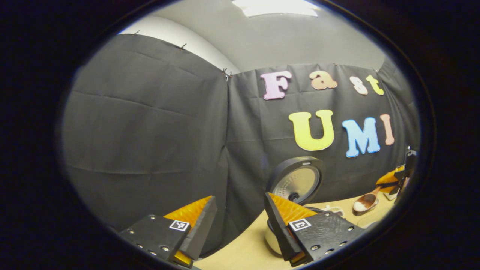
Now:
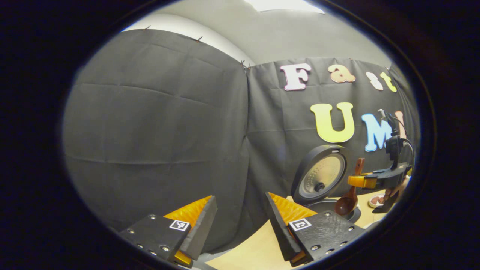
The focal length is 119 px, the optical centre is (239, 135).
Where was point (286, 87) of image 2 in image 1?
[265, 96]
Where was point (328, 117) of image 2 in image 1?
[306, 126]
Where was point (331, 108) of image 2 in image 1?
[310, 116]
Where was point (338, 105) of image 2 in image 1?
[317, 112]
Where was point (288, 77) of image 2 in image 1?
[268, 85]
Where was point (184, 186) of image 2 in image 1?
[165, 195]
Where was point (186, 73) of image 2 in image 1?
[166, 83]
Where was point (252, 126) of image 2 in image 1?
[231, 135]
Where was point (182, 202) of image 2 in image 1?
[164, 211]
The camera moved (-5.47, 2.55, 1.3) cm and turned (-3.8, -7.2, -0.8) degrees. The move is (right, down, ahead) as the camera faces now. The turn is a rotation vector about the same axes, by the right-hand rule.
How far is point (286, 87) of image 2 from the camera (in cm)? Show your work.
Same point in image 1: (265, 96)
Lens distortion: too large to triangulate
Estimated depth ≈ 91.1 cm
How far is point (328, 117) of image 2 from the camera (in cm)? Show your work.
Same point in image 1: (306, 126)
Lens distortion: too large to triangulate
Estimated depth ≈ 68.2 cm
